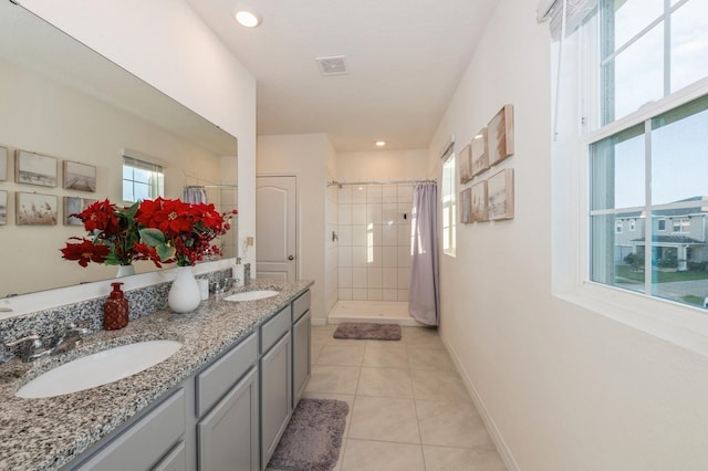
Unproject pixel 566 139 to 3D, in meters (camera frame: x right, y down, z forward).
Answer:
(0.81, -0.36, 1.09)

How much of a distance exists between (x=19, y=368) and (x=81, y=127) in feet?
2.72

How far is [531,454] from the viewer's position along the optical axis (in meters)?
1.27

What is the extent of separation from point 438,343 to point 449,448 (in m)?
1.58

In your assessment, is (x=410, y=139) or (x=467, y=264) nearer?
(x=467, y=264)

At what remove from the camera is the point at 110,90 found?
1191 millimetres

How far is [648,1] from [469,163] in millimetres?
1245

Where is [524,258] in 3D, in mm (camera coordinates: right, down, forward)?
(790, 105, 1323)

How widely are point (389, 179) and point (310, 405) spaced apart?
10.6ft

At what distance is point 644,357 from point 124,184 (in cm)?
188

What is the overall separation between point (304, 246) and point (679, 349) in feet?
10.9

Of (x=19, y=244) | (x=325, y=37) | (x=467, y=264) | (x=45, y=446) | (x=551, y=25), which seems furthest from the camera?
(x=467, y=264)

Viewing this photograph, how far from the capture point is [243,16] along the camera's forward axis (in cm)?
165

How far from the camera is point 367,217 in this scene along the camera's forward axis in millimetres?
4527

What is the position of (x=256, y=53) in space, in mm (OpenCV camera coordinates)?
(-686, -1275, 2006)

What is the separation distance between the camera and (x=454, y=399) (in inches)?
82.7

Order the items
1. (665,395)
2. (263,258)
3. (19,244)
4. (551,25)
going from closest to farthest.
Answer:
(665,395)
(19,244)
(551,25)
(263,258)

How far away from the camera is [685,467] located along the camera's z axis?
2.05 feet

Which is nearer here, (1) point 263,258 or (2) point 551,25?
(2) point 551,25

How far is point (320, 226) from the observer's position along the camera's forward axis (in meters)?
3.63

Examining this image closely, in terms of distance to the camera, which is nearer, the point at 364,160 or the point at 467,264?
the point at 467,264

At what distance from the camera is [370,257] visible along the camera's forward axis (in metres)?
4.53

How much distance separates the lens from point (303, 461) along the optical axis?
5.02 feet
